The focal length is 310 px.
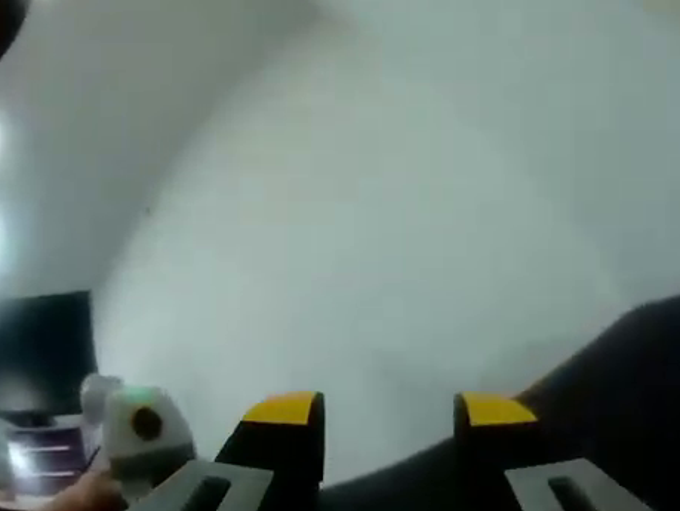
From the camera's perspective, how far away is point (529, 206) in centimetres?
55.8

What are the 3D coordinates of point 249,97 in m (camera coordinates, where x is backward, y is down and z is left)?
(-1.182, -0.666, 0.406)

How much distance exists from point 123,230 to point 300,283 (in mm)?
1331

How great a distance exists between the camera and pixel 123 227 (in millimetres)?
1474

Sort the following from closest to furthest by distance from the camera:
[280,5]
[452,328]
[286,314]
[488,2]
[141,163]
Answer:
[488,2], [452,328], [286,314], [280,5], [141,163]

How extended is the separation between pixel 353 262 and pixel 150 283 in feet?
3.610

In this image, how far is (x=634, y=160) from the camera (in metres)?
0.217

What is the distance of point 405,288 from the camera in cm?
67.9

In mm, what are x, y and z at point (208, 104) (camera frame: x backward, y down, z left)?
(-1280, -703, 651)

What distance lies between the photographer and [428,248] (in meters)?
0.667

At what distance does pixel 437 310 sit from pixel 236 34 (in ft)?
4.445

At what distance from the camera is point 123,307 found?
1.465 m

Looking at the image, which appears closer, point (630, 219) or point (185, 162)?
point (630, 219)

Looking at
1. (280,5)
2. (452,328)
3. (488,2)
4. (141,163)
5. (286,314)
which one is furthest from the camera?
(141,163)

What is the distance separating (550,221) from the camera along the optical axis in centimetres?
52.9

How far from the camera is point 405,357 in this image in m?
0.649

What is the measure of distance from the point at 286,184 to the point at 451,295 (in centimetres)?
59.2

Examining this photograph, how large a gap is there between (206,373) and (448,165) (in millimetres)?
1001

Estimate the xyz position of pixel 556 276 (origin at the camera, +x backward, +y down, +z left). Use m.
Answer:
(-0.507, 0.043, -0.419)

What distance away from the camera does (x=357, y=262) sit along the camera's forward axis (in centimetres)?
75.6

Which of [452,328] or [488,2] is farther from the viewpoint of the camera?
[452,328]

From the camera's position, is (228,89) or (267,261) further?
(228,89)

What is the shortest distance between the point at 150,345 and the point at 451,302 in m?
1.318
